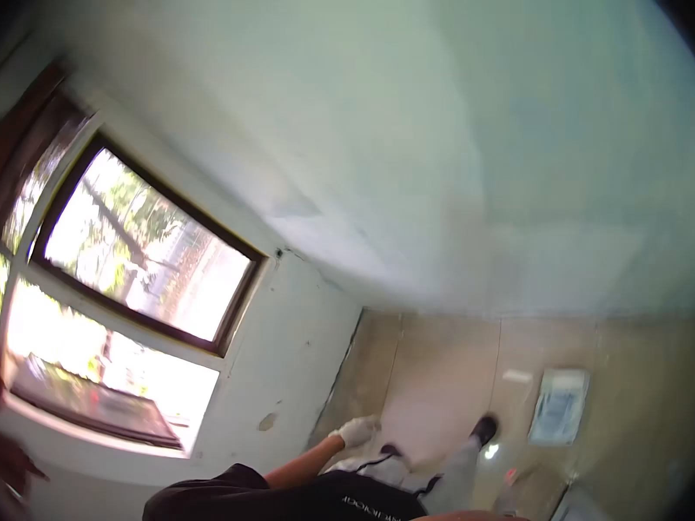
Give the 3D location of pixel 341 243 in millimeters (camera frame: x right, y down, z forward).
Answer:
(-25, -67, 1075)

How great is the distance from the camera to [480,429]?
3.216 feet

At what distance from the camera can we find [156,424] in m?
1.015

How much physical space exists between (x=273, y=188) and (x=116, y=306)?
0.743 meters

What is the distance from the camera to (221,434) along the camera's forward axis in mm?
966

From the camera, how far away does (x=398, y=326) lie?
1.603 m

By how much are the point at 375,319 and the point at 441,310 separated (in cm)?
46.8

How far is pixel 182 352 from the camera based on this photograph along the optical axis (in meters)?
0.840

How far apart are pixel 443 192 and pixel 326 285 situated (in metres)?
0.931

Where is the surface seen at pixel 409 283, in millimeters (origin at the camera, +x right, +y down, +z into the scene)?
(293, 111, 1244)

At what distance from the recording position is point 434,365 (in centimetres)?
143.6

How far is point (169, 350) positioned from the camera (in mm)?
784

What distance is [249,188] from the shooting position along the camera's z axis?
2.848ft

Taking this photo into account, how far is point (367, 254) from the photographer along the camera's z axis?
1.110 metres

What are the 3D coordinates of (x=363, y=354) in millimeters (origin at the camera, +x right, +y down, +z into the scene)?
(101, 598, 1620)

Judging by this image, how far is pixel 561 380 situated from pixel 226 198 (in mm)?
1771
